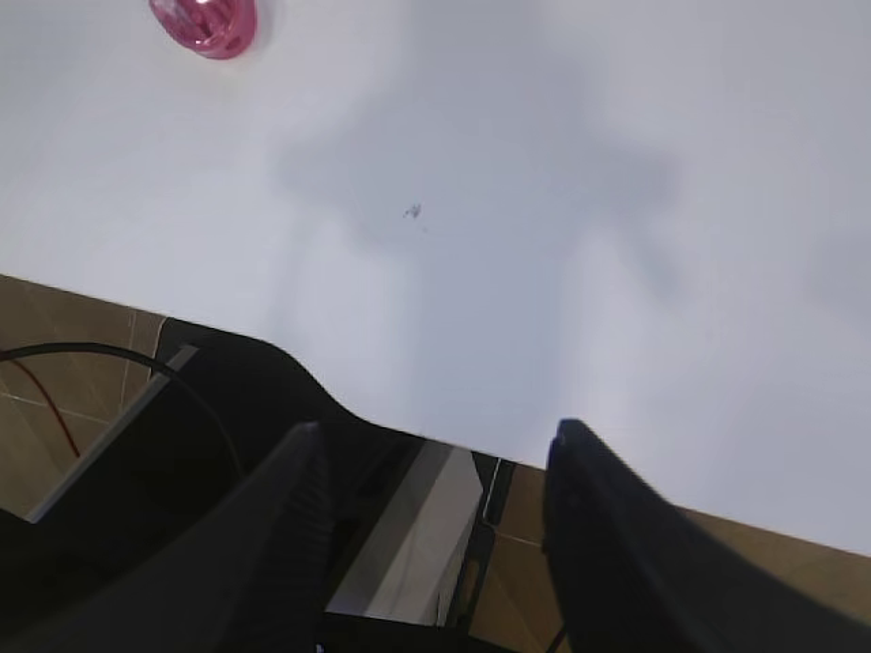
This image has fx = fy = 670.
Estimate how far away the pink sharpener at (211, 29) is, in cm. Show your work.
Actual size ≈ 3.7 cm
Endpoints: (165, 29), (256, 29)
Size in pixels = 256 − 165 = 91 px
Distance from the camera = focal length × actual size ÷ size in pixels = 670 × 3.7 ÷ 91 = 27.2 cm
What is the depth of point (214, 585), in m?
0.070
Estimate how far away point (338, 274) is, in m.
0.299
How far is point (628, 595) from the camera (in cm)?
7.8
